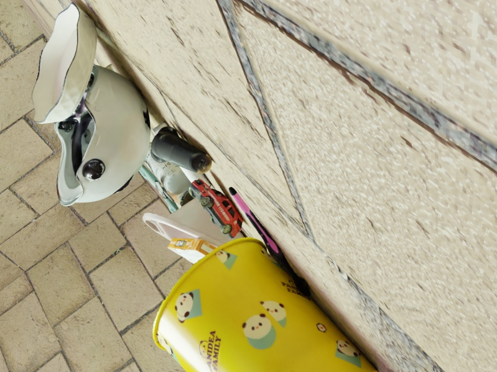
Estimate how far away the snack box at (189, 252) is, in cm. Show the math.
Opposite edges: (168, 246), (216, 247)
Real size across the line of sight ≈ 9.4 cm
Apparent size = √((216 - 168)² + (247 - 246)²) = 48 px
Focal length ≈ 570 px
Depth = focal length · real size / apparent size = 570 · 9.4 / 48 = 111.6 cm
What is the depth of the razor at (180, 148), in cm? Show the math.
Opposite edges: (155, 134), (207, 171)
Real size across the line of sight ≈ 9.8 cm
Apparent size = √((207 - 155)² + (171 - 134)²) = 64 px
Depth = focal length · real size / apparent size = 570 · 9.8 / 64 = 87.3 cm
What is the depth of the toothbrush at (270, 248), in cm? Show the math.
Opposite edges: (228, 190), (310, 296)
Real size across the line of sight ≈ 18.8 cm
Apparent size = √((310 - 228)² + (296 - 190)²) = 134 px
Depth = focal length · real size / apparent size = 570 · 18.8 / 134 = 80.0 cm
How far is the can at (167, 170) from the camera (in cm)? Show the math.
Opposite edges: (150, 149), (183, 193)
Real size across the line of sight ≈ 11.7 cm
Apparent size = √((183 - 150)² + (193 - 149)²) = 55 px
Depth = focal length · real size / apparent size = 570 · 11.7 / 55 = 121.3 cm
